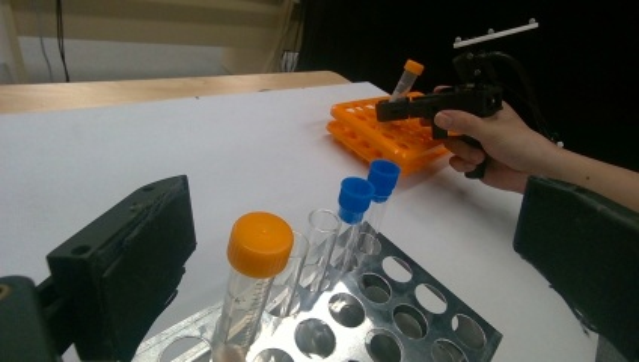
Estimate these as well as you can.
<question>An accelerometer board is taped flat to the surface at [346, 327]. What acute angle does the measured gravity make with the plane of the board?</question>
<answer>89 deg</answer>
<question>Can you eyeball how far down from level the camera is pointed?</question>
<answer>35 deg</answer>
